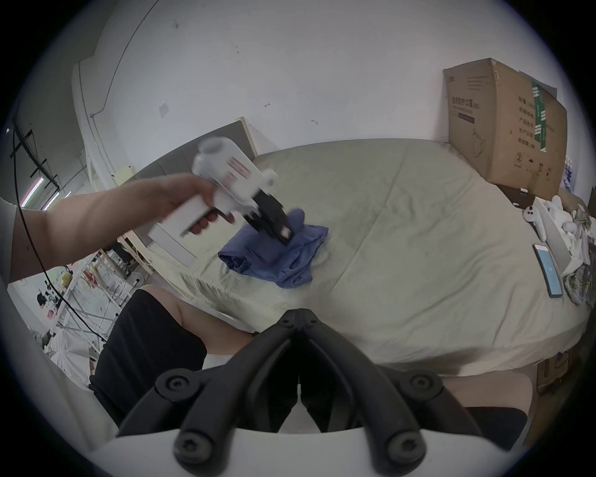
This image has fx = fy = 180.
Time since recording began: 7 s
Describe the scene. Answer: A person's hand holds a white and black gripper device over a crumpled blue cloth on a bed covered with a pale green sheet. A big cardboard box stands at the right, with a phone and some clutter near it. Black gripper jaws fill the bottom of the view, in front of the person's legs.
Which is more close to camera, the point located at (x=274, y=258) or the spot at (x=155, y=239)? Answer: the spot at (x=155, y=239)
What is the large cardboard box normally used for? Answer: Storing or shipping goods
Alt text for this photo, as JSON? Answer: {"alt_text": "A hand holds a white gripper device over a crumpled blue cloth on a bed with a pale green sheet."}
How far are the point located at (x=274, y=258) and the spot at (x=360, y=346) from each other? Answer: approximately 8.9 inches
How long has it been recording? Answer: It has been recording for 7 seconds.
